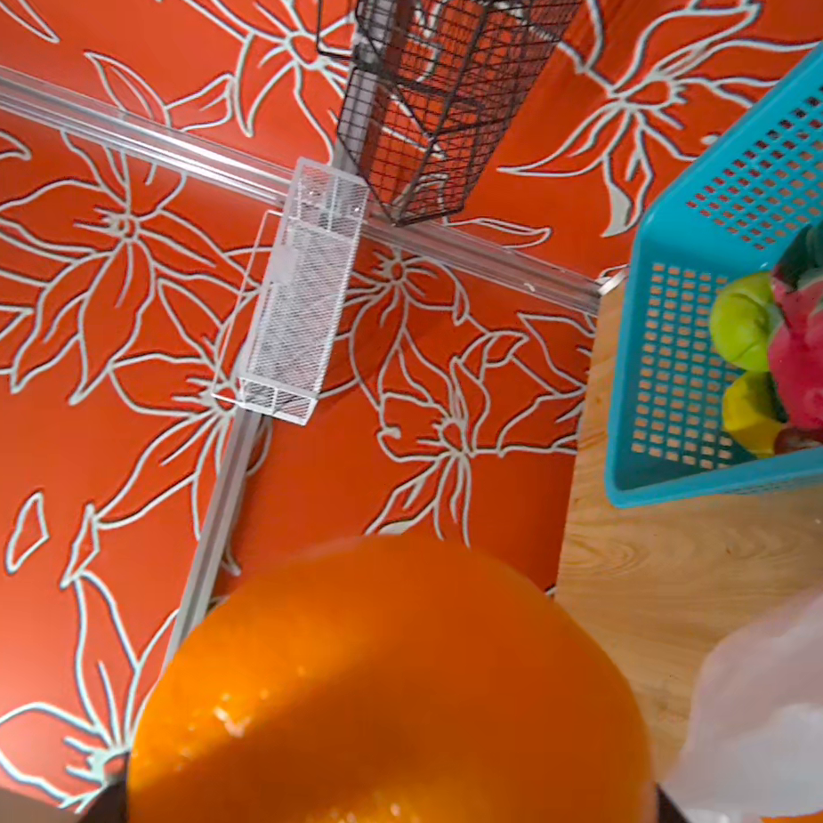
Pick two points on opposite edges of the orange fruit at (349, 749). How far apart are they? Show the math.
Real span ≈ 6.5 cm
Endpoints: (133, 751), (648, 748)
Apparent span = √((648 - 133)² + (751 - 748)²) = 515 px
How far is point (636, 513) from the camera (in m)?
0.616
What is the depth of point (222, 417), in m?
0.751
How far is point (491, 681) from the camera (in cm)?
7.0
